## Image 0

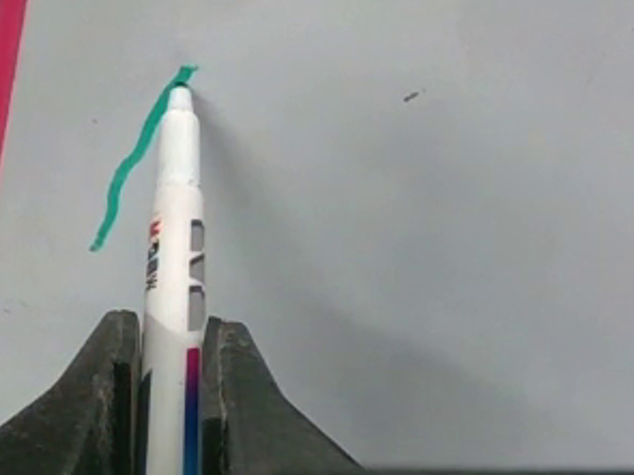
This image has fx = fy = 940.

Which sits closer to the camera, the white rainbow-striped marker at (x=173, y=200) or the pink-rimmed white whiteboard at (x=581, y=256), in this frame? The white rainbow-striped marker, it seems.
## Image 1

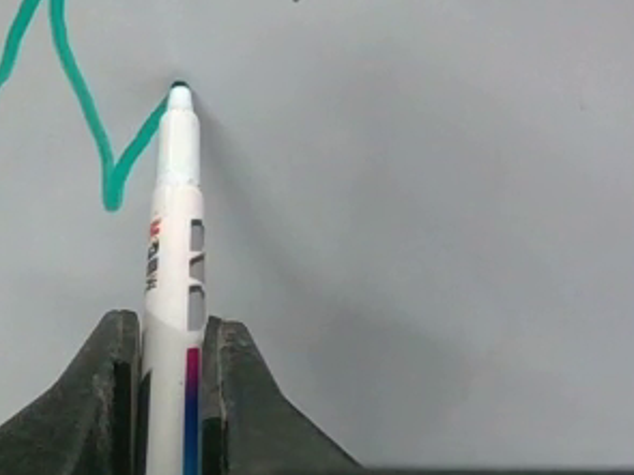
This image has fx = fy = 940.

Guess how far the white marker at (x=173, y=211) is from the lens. 15.6 centimeters from the camera.
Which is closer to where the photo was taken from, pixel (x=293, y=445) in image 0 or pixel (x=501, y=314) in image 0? Looks like pixel (x=293, y=445) in image 0.
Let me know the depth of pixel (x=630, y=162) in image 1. 22.0 centimeters from the camera.
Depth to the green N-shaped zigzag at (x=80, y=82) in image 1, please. The depth is 18.7 centimeters.
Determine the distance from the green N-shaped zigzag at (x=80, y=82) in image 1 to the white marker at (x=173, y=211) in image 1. Roughly 4.7 centimeters in a straight line.
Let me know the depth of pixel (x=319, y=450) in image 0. That's 9.4 centimeters.
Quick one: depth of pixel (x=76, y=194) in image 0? 21.5 centimeters.
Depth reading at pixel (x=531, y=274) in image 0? Estimated at 23.8 centimeters.
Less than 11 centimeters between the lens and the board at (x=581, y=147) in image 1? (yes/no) No.
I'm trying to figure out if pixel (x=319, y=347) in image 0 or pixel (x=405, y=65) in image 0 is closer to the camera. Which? Pixel (x=405, y=65) in image 0 is closer.
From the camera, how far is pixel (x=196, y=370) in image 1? Pixel (x=196, y=370) in image 1 sits about 13.5 centimeters away.
